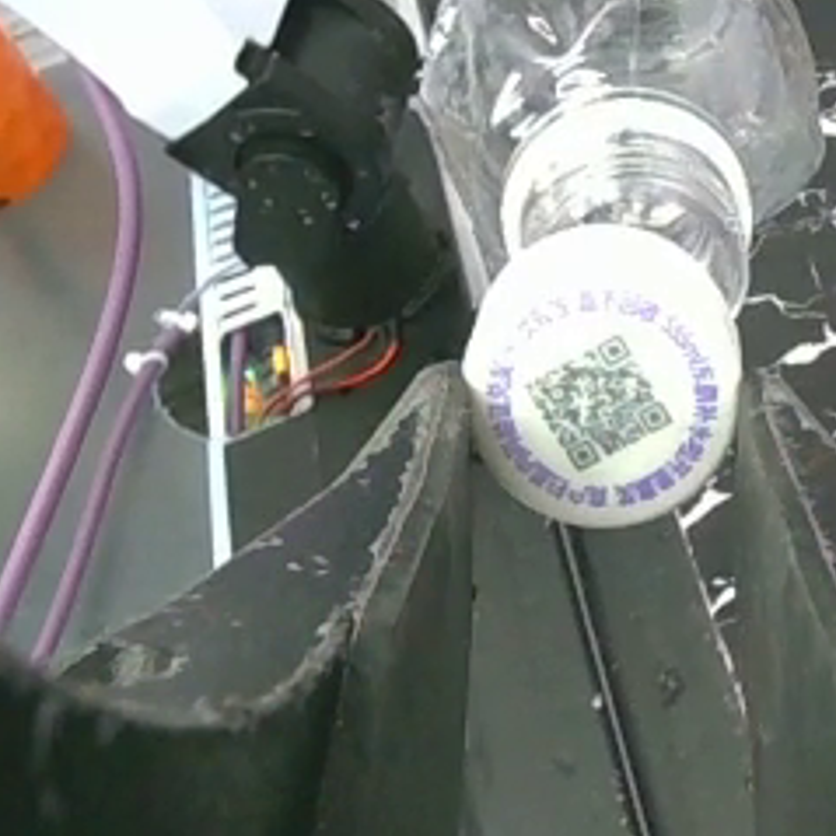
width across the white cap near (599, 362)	2.8 centimetres
